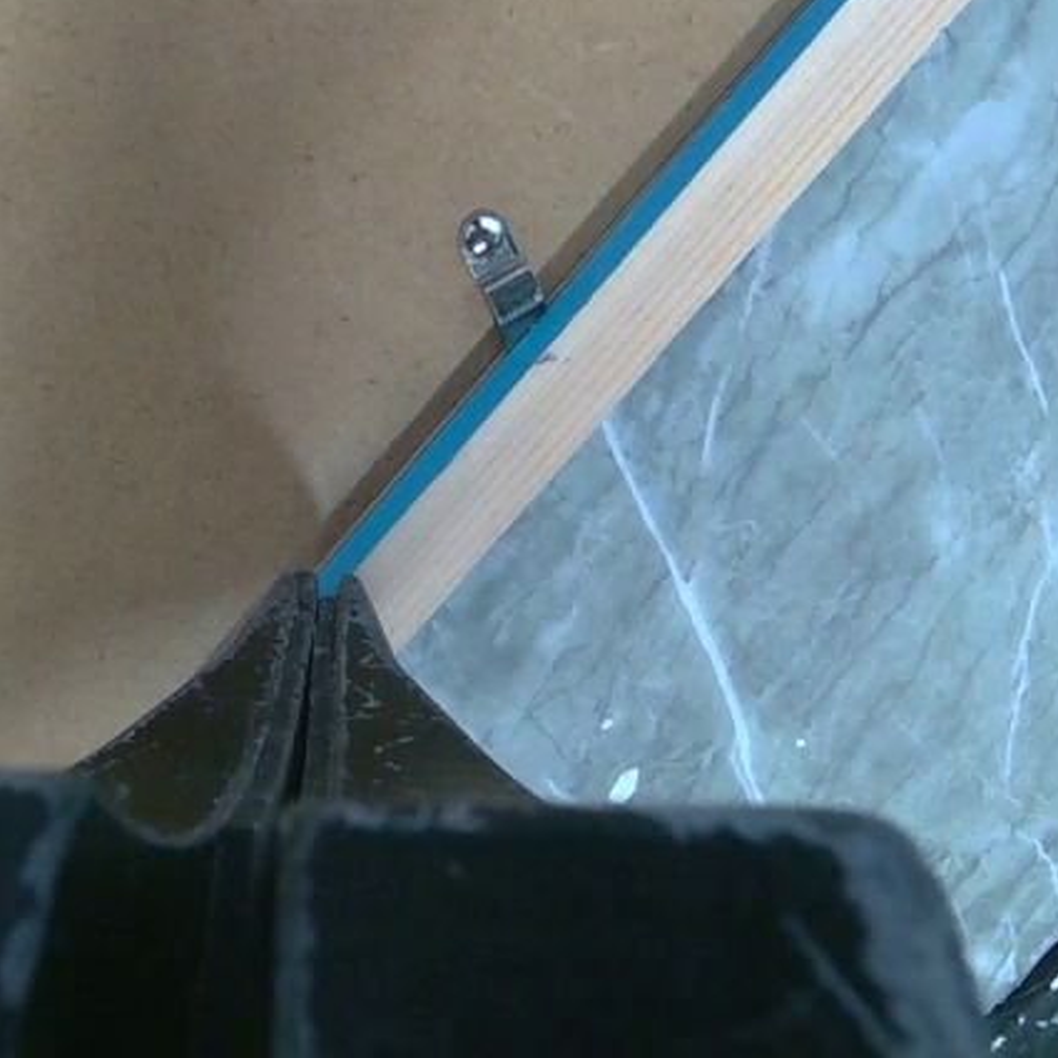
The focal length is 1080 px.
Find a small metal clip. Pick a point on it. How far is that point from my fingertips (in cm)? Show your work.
Where the fingertips would meet: at (326, 594), depth ~ 14.9 cm
Small metal clip: at (501, 272), depth ~ 15.3 cm
Forward = object depth - fingertip depth = 15.3 - 14.9 = 0.4 cm
Right of the fingertips ~ 2.5 cm
Down from the fingertips ~ -4.5 cm
Straight-line distance = sqrt(forward**2 + right**2 + down**2) = sqrt(0.4**2 + 2.5**2 + (-4.5)**2) = 5.2 cm
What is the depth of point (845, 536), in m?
0.197
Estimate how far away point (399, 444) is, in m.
0.159
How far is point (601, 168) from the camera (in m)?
0.153
